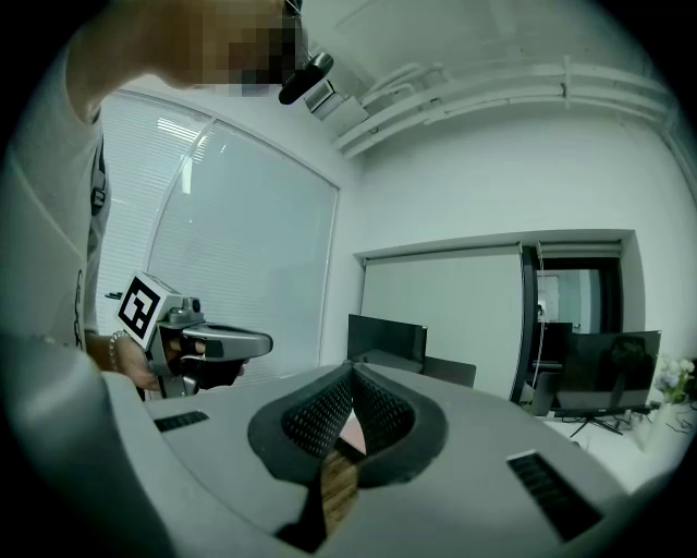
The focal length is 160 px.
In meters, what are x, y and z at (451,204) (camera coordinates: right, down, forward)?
(0.762, -0.582, 1.065)

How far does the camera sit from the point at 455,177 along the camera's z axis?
105.7cm

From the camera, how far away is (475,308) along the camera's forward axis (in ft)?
3.232

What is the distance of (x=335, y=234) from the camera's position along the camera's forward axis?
1.505 metres

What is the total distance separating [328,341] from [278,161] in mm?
1588

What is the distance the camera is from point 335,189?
1539 mm

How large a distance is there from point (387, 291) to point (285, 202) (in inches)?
45.53

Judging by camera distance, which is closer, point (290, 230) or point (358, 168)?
point (290, 230)

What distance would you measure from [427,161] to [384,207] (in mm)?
603

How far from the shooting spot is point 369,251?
5.018ft

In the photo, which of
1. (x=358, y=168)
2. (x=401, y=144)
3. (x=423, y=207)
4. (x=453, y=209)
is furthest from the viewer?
(x=358, y=168)

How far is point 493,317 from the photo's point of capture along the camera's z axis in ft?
2.922

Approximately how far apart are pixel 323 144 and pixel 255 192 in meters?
0.958

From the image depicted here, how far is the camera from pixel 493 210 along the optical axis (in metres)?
0.851

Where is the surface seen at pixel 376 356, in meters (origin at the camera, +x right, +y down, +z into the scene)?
(0.180, 0.536, 1.094)

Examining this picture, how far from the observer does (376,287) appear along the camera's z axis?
1.590 m

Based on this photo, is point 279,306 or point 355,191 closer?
point 279,306

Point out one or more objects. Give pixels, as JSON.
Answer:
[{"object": "mat", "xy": [352, 436]}]
